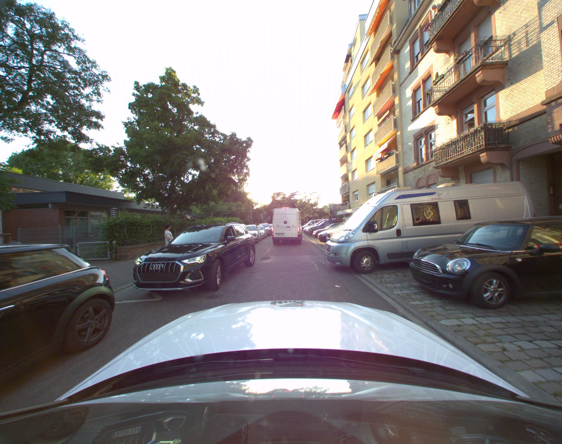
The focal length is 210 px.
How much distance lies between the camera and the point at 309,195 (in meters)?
67.5

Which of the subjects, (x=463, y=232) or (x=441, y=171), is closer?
(x=463, y=232)

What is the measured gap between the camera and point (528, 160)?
8356mm

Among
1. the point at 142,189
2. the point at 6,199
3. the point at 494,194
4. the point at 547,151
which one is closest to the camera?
the point at 494,194

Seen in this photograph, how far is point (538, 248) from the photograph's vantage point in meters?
3.39

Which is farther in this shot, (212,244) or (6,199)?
(6,199)

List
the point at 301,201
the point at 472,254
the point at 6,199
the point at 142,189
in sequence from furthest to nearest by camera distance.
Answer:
the point at 301,201 > the point at 142,189 > the point at 6,199 > the point at 472,254

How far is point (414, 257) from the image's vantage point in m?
4.68

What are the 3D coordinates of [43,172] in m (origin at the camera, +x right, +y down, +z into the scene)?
(-52.02, -10.23, 45.34)

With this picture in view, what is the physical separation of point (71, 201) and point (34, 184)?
7.70 metres

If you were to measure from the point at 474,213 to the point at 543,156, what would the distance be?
5.60m

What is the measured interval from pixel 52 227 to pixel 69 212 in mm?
2885

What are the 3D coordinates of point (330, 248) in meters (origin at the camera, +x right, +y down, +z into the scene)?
(1.45, 0.87, 6.71)

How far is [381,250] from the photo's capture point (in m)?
6.18

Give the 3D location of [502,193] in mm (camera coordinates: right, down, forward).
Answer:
(6441, -792, 6228)

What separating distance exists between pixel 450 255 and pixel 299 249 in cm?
875

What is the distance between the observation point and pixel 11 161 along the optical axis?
144 ft

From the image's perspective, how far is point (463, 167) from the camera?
422 inches

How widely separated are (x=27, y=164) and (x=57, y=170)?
169 inches

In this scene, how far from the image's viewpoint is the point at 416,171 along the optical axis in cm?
1459

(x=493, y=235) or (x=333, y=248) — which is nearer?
(x=493, y=235)

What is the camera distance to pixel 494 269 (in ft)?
12.0

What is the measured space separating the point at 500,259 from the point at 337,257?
3.53 m
